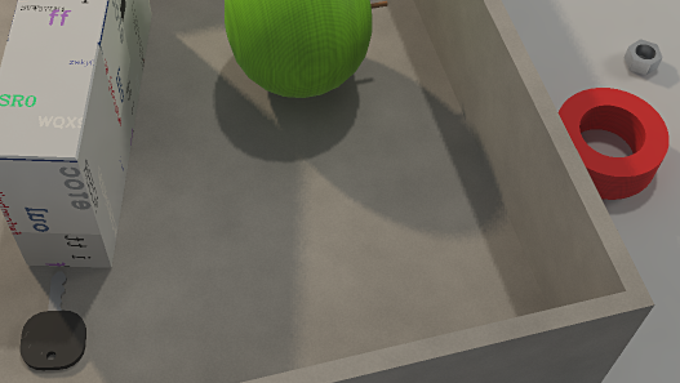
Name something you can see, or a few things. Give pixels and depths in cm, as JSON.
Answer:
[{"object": "key", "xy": [53, 333], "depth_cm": 40.2}, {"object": "nut", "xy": [647, 52], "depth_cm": 51.4}, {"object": "box", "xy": [70, 90], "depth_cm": 37.6}]

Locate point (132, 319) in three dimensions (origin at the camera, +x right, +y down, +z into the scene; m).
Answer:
(-0.090, 0.055, 0.411)

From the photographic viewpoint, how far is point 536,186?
0.410 m

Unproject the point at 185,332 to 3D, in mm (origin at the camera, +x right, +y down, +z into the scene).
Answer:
(-67, 61, 409)

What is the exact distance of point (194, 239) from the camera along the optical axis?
436 millimetres

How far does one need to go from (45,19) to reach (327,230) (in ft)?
0.499

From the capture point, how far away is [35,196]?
1.242 ft

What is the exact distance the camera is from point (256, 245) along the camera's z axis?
1.427 ft

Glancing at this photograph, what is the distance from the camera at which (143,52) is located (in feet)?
1.615

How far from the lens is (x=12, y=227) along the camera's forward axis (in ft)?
1.304

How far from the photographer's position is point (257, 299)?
419mm

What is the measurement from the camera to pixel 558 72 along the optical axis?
50.7 cm
